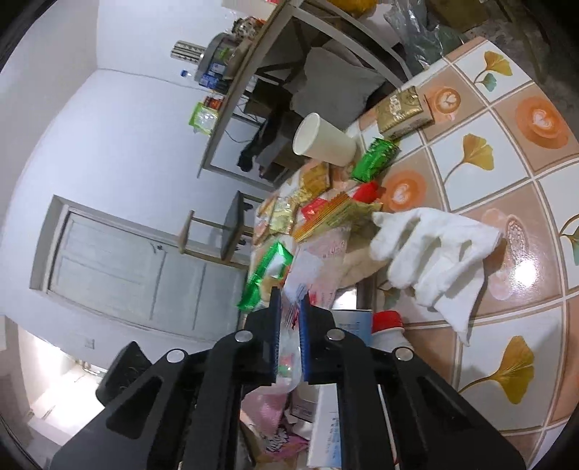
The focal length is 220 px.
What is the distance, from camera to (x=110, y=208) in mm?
1395

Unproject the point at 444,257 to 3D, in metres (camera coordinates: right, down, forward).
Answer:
(0.124, 0.014, 0.144)

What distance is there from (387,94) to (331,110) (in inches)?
14.03

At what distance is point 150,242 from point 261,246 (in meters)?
1.656

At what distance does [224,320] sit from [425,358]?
80.26 inches

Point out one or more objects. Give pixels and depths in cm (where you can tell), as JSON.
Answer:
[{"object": "crumpled white tissue", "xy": [434, 253], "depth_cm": 15.2}, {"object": "clear plastic bag", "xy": [325, 253]}]

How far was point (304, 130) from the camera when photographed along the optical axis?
0.332 metres

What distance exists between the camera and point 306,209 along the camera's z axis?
1.236 ft

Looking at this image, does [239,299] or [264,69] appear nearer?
[264,69]

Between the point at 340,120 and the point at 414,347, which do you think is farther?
the point at 340,120

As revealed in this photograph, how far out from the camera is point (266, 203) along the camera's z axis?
0.611 metres

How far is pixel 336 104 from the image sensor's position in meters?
1.131

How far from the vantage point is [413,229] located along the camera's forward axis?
6.81 inches

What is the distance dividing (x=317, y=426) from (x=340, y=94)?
1.416 m

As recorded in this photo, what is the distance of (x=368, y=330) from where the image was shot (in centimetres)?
13.7

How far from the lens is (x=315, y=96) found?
1094 mm

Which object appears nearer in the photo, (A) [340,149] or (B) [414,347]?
(B) [414,347]

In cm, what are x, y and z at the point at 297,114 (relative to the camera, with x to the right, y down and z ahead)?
(6.2, -73.9, 117.4)
